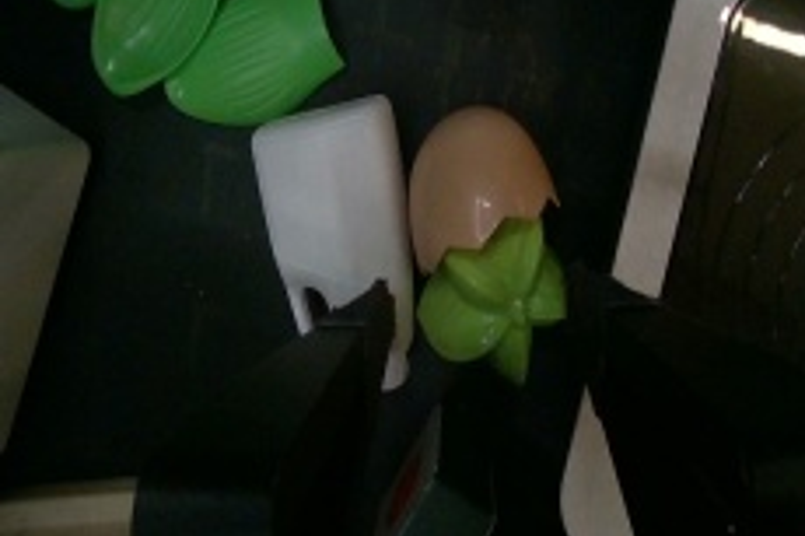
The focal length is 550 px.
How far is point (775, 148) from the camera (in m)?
0.14
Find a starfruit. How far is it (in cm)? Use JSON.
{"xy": [495, 299], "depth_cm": 14.6}
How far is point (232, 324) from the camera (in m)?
0.19
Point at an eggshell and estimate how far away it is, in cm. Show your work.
Pixel: (481, 173)
Edge pixels: (409, 209), (533, 145)
Size in pixels = sqrt((533 - 409)^2 + (209 - 145)^2) = 140 px
Actual size: about 3.7 cm
Distance from the camera = focal length * actual size / size in pixels = 550 * 3.7 / 140 = 14.5 cm
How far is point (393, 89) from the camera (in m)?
0.17
